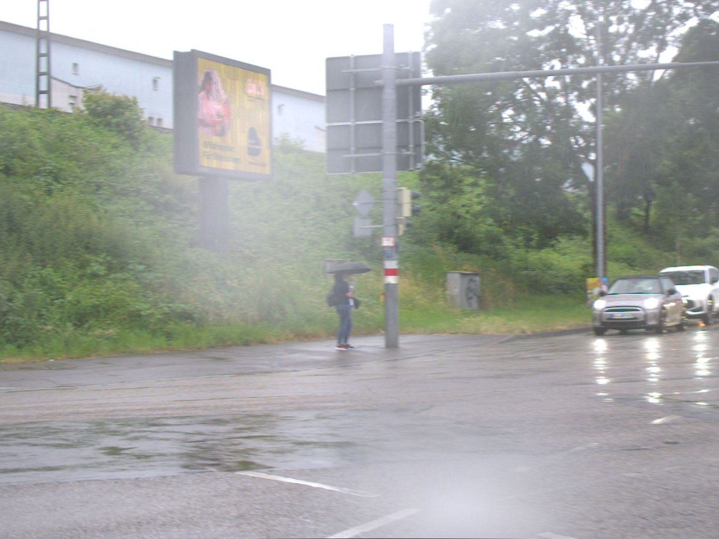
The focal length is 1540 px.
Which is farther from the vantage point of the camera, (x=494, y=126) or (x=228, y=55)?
(x=494, y=126)

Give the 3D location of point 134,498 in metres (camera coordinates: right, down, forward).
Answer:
(-1.38, 1.39, 9.44)

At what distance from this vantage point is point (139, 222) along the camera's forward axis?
32035mm

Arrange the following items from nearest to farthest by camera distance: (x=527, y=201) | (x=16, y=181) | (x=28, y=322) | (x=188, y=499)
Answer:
(x=188, y=499) < (x=28, y=322) < (x=16, y=181) < (x=527, y=201)

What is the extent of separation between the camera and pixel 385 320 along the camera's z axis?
35254 millimetres

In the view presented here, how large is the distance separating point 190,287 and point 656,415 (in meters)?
18.6

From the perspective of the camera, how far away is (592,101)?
156 feet

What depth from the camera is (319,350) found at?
1151 inches

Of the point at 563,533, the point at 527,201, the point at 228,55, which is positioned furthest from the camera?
the point at 527,201

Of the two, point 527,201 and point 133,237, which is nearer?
point 133,237

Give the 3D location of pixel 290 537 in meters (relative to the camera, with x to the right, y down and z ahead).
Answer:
(-0.36, 1.39, 8.07)

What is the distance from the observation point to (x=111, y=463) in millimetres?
10941

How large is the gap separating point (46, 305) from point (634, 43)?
28177 millimetres

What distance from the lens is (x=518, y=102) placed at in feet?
147

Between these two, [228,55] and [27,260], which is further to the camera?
[228,55]

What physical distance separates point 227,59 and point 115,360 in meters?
9.96

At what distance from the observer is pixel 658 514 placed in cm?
853

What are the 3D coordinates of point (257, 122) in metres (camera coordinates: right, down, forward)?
(-2.46, -3.52, 37.08)

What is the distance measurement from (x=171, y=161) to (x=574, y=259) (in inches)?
826

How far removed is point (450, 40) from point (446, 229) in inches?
368

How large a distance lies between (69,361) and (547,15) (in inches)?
1019

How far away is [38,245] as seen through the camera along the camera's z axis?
30.2 metres

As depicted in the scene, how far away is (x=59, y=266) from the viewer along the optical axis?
30454 millimetres
